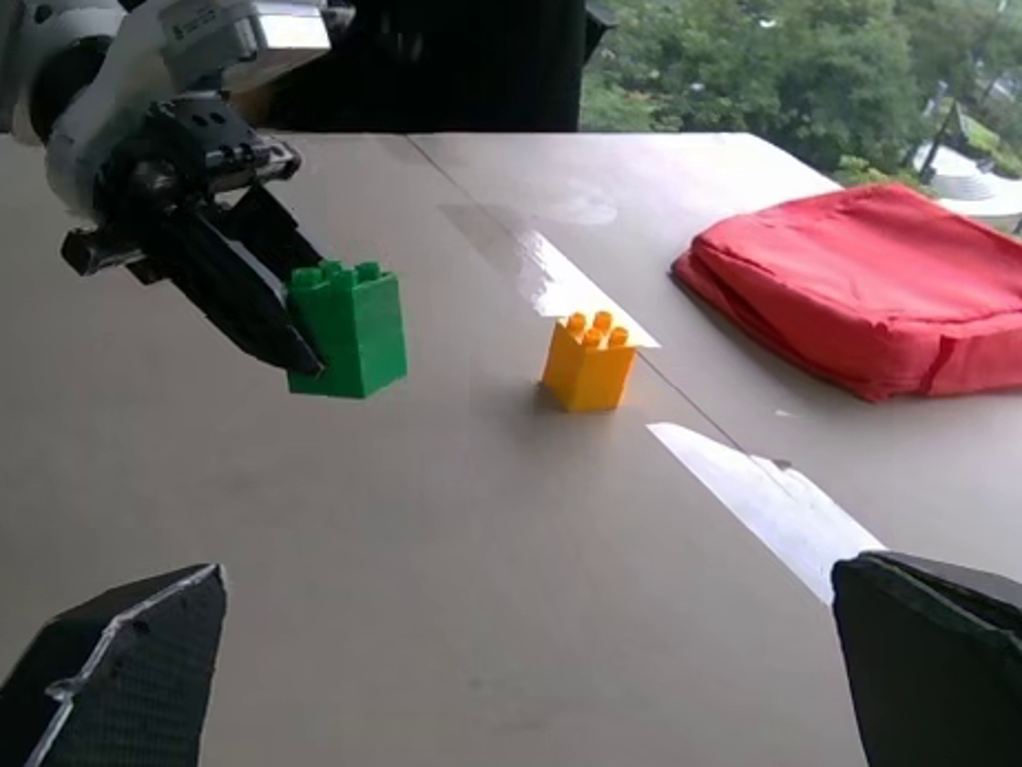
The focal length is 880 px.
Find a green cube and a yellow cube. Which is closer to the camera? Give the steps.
Green cube: pixel (348, 310), depth: about 27.8 cm
Yellow cube: pixel (589, 359), depth: about 42.0 cm
Compare the depths: 27.8 < 42.0
Closer to the camera: green cube
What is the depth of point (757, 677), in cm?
31.8
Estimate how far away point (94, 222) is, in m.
0.287
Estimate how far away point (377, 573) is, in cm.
33.6
